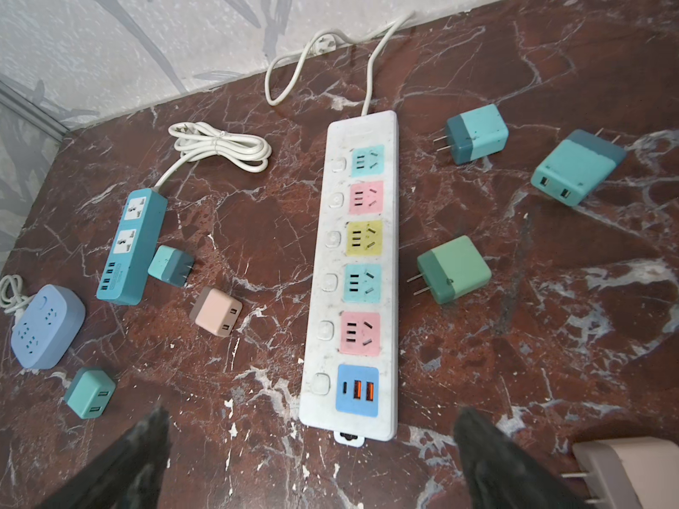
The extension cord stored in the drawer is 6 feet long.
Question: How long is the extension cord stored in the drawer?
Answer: 6 feet

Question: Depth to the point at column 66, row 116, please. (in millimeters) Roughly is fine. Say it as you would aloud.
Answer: Six hundred fifteen millimetres.

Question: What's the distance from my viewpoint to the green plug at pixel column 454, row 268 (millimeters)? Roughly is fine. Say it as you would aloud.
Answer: Two hundred fifty-four millimetres.

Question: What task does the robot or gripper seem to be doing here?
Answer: It seems to be handling or sorting chargers and power strips laid out on a surface.

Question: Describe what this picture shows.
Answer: Several plug-in chargers and power strips with white cords are spread out on a dark reddish-brown marbled surface beside a pale patterned wall.

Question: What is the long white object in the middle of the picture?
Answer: A power strip

